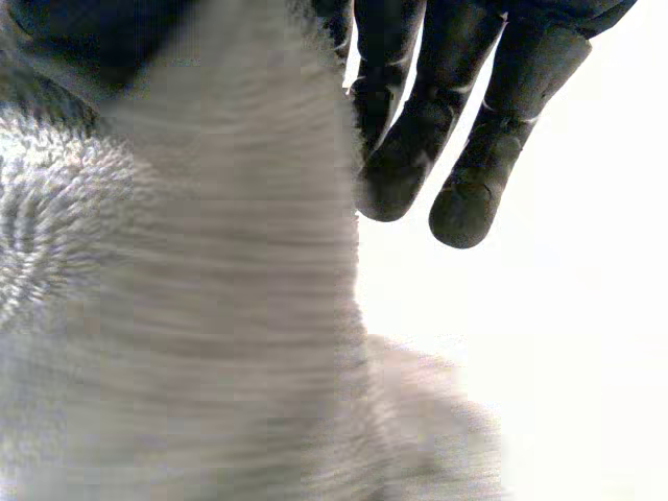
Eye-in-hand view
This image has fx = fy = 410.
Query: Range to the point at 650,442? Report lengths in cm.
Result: About 32 cm
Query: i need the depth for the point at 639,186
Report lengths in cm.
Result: About 56 cm
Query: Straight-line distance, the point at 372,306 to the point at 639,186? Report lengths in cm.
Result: About 43 cm
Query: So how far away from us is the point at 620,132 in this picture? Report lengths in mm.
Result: About 587 mm
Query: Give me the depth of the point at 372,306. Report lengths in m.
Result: About 0.43 m
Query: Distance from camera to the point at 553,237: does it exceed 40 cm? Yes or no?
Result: Yes
